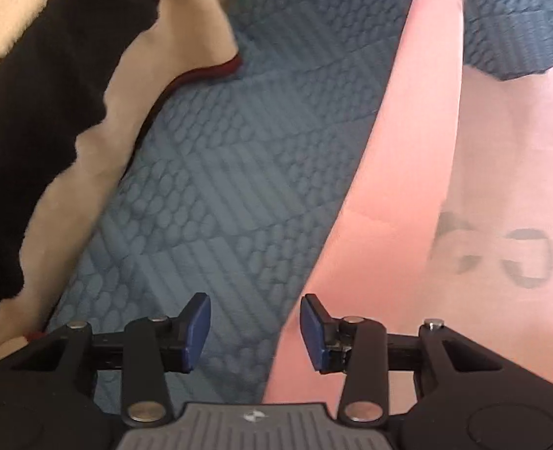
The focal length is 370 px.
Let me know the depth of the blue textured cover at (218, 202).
Roughly 23.4 cm from the viewpoint.

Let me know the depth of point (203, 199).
Roughly 23.3 cm from the viewpoint.

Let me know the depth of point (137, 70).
Roughly 21.2 cm from the viewpoint.

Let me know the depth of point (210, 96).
Roughly 27.1 cm from the viewpoint.

